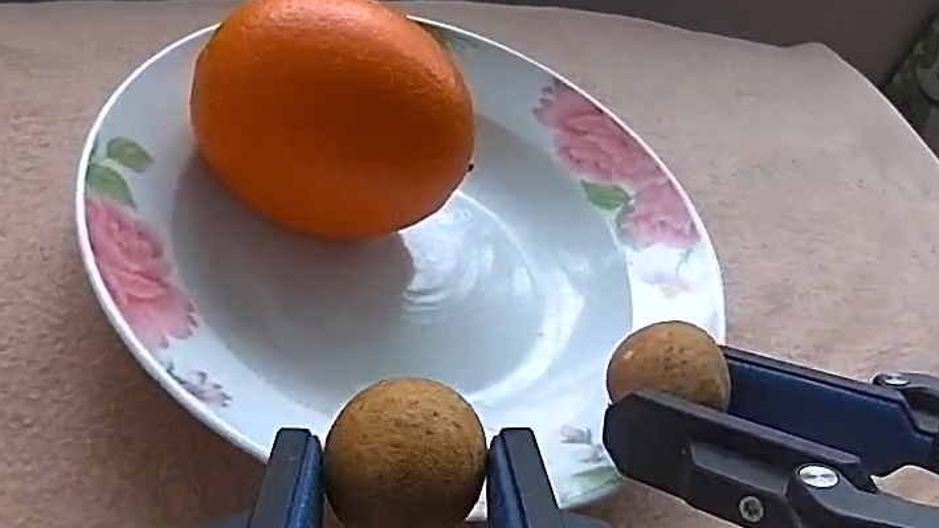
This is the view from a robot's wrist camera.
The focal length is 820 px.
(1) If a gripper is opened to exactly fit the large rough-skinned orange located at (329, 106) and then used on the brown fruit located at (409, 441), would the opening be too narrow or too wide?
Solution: too wide
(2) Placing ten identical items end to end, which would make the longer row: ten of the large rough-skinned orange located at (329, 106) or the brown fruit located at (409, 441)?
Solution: the large rough-skinned orange
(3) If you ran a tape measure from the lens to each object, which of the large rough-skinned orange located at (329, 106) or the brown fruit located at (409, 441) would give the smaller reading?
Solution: the brown fruit
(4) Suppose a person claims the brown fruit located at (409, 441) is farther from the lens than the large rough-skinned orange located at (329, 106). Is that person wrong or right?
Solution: wrong
